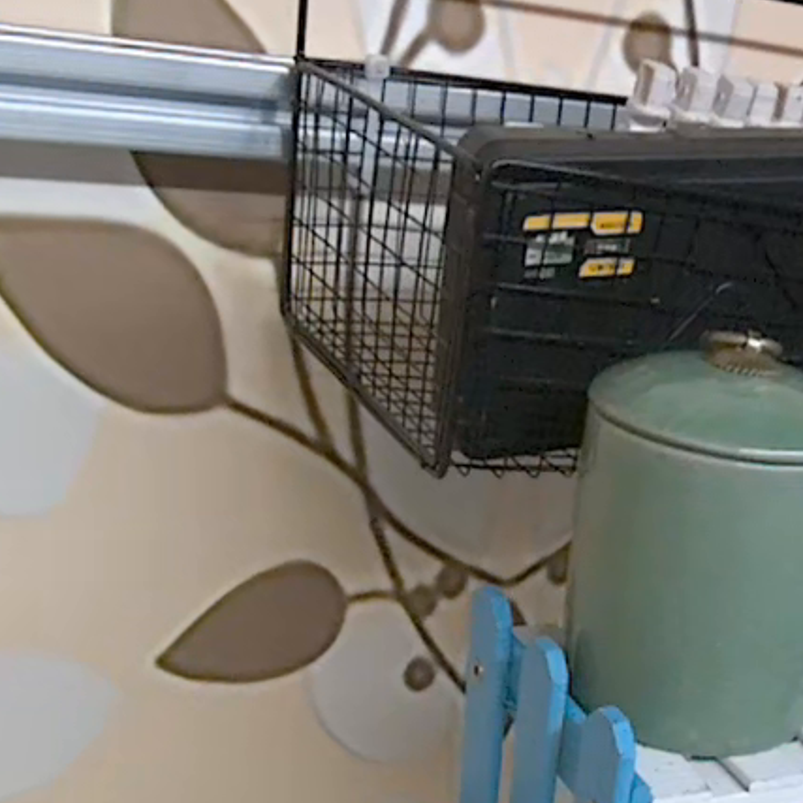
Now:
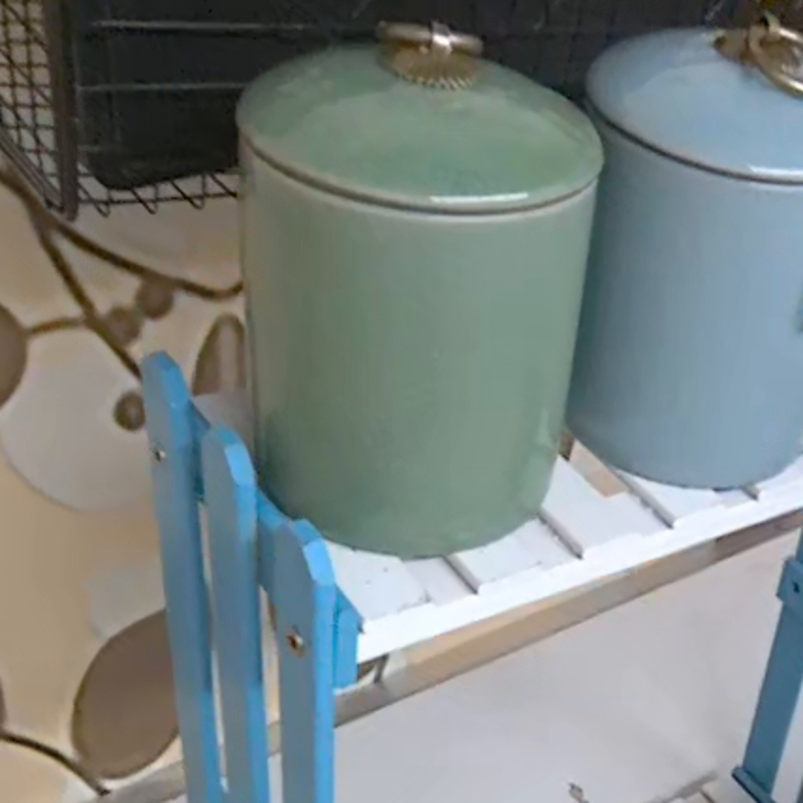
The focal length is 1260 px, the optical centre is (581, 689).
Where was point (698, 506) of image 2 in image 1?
out of view
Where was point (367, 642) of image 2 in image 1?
out of view
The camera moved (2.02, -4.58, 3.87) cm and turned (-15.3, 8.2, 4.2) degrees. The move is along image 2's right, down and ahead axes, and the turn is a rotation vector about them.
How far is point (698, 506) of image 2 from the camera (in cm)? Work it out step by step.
In image 1: out of view, so can't triangulate
Depth ≈ 34.3 cm
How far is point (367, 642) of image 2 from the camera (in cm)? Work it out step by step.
In image 1: out of view, so can't triangulate
Depth ≈ 29.4 cm
